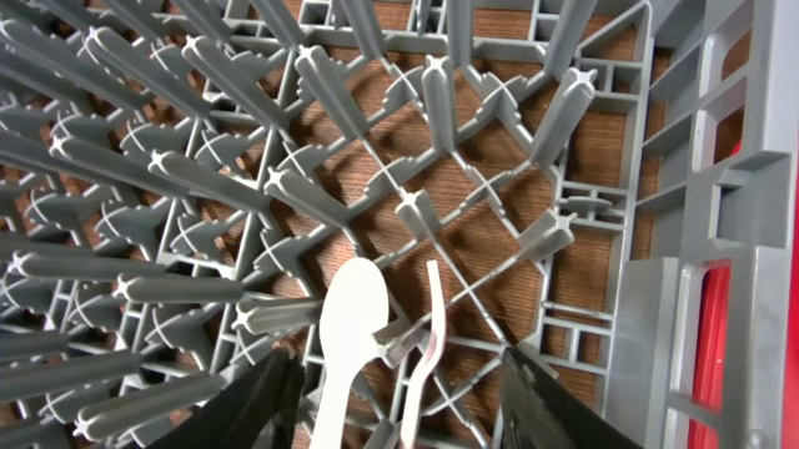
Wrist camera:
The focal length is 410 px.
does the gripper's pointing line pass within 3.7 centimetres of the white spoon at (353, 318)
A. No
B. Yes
A.
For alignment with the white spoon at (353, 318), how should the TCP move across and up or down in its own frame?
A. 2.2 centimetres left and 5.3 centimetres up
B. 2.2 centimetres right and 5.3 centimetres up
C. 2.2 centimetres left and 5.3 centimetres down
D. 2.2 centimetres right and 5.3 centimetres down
C.
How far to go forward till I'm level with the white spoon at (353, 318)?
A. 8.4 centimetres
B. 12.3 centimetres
A.
